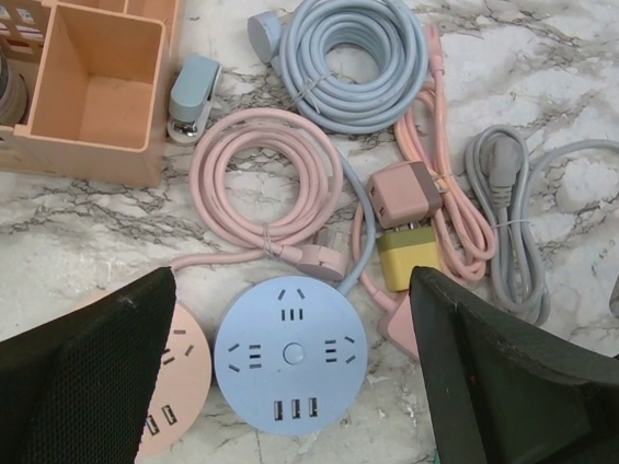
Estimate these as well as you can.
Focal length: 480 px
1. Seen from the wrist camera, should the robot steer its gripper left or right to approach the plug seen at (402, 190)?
right
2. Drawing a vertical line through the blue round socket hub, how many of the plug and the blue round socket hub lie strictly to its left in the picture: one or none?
none
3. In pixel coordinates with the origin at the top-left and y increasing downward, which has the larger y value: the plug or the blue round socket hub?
the blue round socket hub
